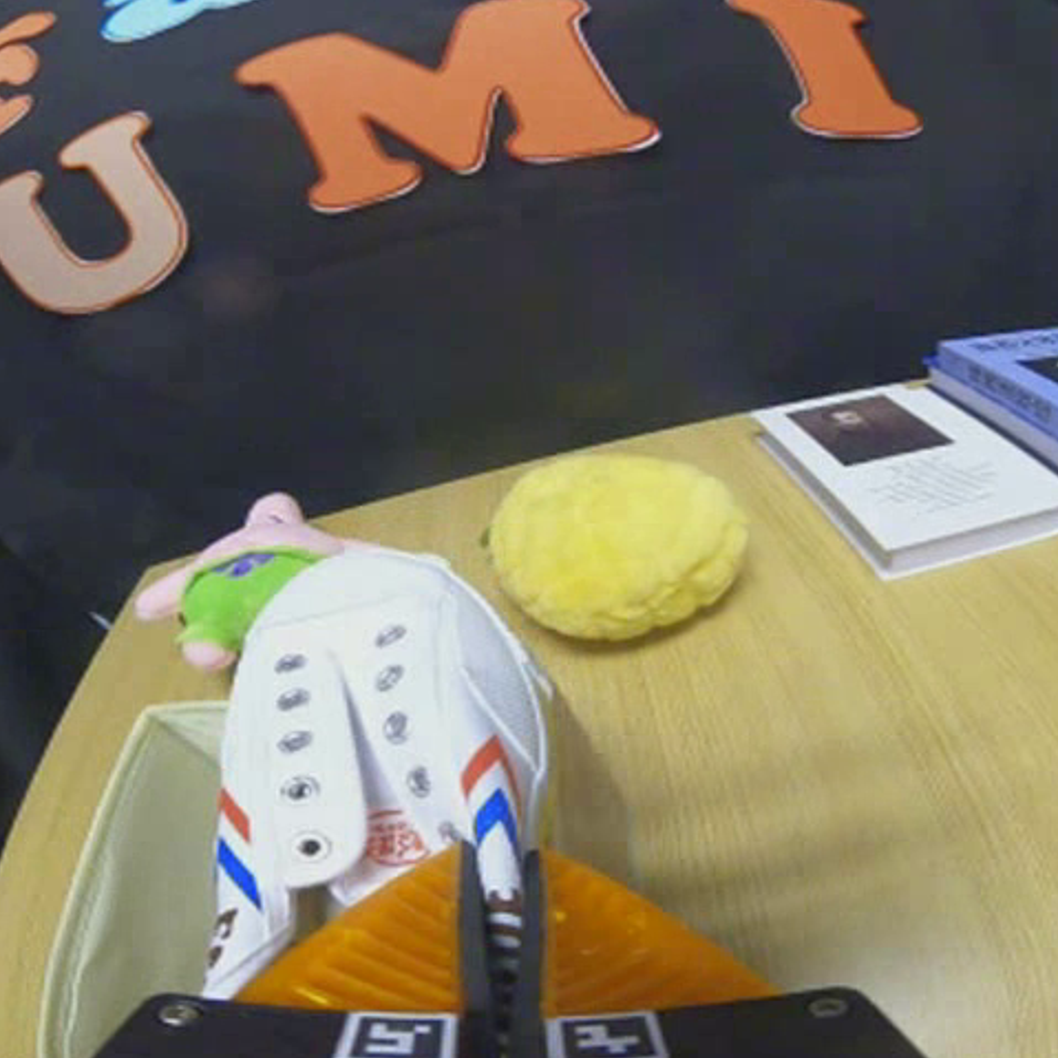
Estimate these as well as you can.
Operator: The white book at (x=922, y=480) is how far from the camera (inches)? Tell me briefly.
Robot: That's 13.7in.
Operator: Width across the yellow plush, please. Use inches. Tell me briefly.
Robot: Looks like 5.9in.
